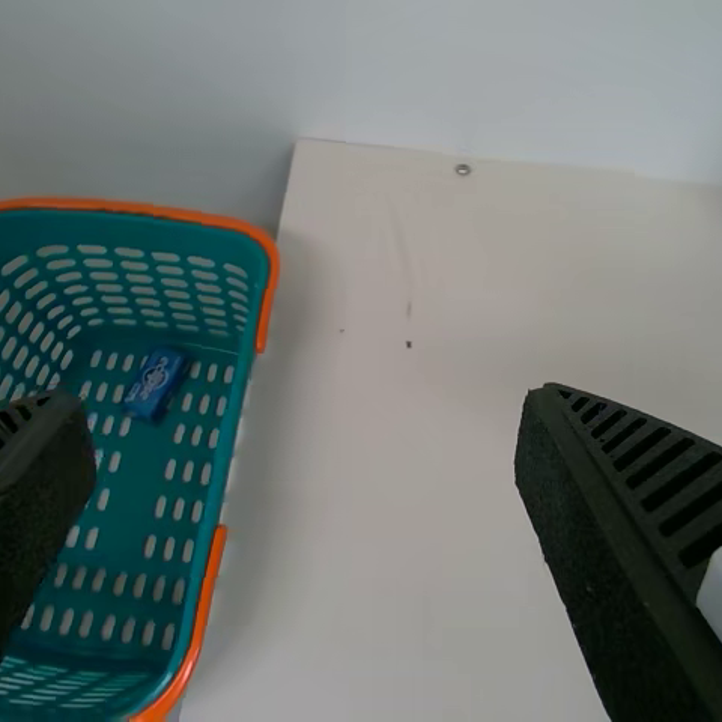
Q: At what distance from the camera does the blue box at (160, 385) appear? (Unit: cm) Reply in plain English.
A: The distance from the camera to the blue box at (160, 385) is 59.9 centimetres.
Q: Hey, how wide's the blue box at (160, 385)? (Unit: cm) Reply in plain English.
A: A gripper closing on the blue box at (160, 385) needs an opening of about 4.3 centimetres.
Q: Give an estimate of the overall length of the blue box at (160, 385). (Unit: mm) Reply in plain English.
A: Along its longest axis, the blue box at (160, 385) measures 78 millimetres.
